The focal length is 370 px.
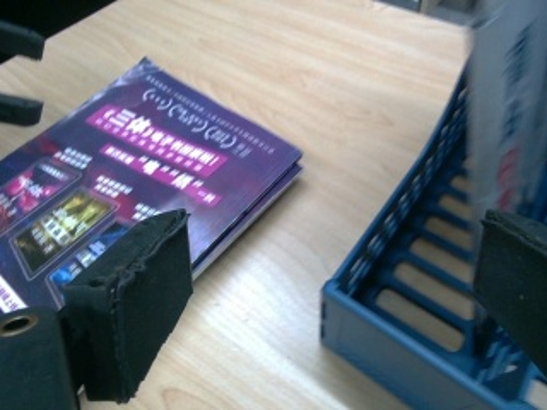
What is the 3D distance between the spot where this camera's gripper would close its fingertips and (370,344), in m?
0.09

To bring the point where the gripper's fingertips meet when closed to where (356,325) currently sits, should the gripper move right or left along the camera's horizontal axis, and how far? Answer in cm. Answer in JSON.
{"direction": "right", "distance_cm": 2.0}

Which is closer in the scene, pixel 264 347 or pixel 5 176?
pixel 264 347

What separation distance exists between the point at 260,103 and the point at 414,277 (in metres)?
0.22

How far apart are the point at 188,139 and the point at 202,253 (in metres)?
0.10

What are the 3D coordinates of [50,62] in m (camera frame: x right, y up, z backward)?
(-0.252, 0.162, -0.438)

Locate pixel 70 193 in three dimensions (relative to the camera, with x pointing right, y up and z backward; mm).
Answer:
(-147, 8, -283)

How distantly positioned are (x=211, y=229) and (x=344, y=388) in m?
0.13

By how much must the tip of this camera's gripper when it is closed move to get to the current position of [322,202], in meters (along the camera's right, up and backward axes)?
(0.022, 0.008, -0.182)

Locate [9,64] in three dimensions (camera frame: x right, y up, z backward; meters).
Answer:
(-0.299, 0.161, -0.443)

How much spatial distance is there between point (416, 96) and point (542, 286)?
320mm

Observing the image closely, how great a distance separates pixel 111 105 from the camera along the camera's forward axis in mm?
332

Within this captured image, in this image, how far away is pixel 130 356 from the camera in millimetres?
69

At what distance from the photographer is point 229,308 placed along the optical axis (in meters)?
0.25

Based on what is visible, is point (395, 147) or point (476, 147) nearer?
point (476, 147)

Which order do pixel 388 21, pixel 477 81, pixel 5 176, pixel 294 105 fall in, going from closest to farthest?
pixel 477 81 → pixel 5 176 → pixel 294 105 → pixel 388 21

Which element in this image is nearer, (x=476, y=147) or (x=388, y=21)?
(x=476, y=147)

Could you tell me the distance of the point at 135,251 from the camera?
7.5cm

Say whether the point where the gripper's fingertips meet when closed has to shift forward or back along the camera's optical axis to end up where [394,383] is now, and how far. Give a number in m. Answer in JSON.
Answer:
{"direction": "forward", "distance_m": 0.081}

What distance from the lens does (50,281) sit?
0.24 m

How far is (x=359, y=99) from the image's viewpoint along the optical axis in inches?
14.02

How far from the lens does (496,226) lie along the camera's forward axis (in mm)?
81

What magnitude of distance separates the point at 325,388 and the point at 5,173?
0.28 metres

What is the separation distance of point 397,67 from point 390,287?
0.24m

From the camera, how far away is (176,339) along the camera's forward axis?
0.24 metres

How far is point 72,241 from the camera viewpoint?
258 mm

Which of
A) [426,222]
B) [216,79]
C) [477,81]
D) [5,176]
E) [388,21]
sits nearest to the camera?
[477,81]
